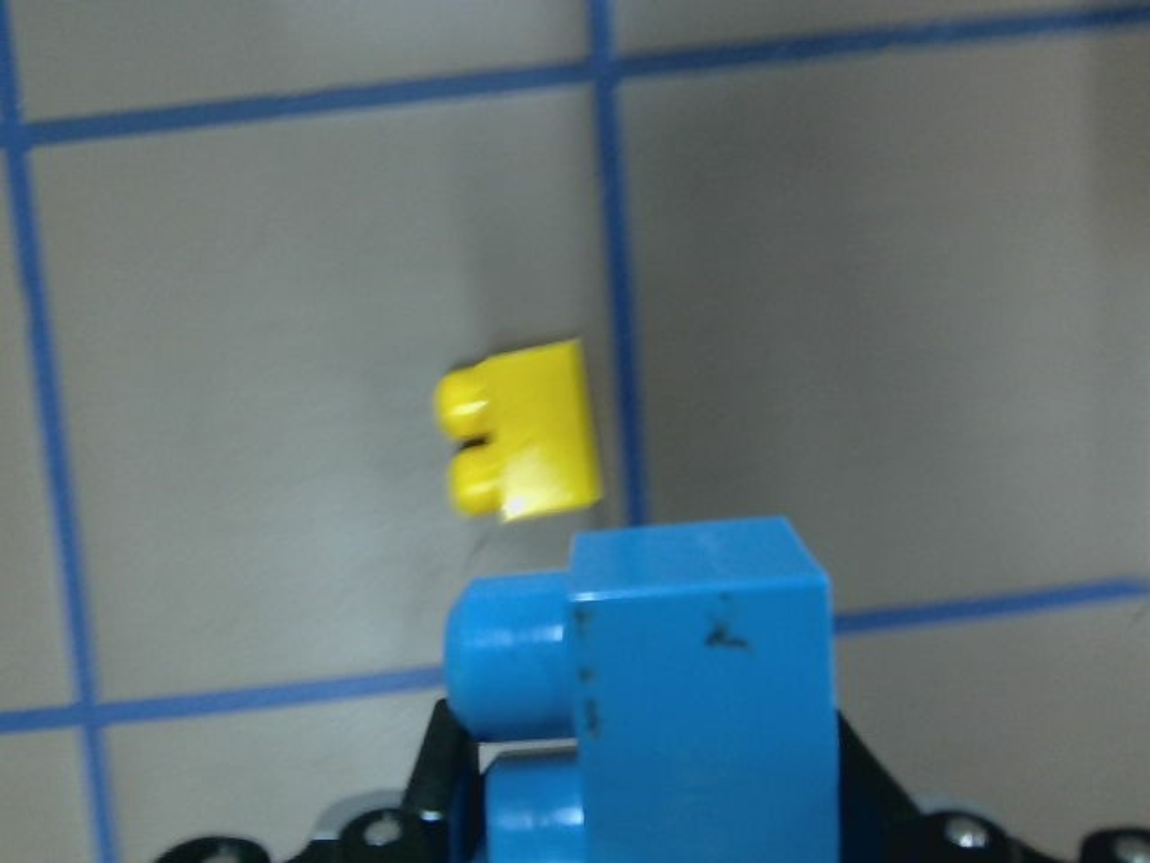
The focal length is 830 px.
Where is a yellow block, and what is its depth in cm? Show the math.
Pixel: (516, 405)
Endpoints: (504, 353), (532, 516)
Span in pixels = √((532 − 504)² + (516 − 353)²) = 165 px
Real span ≈ 6.5 cm
Distance = focal length × real span / span in pixels = 830 × 6.5 / 165 = 32.7 cm
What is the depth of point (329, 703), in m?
0.356
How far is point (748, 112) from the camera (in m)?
0.335
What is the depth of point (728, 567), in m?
0.124
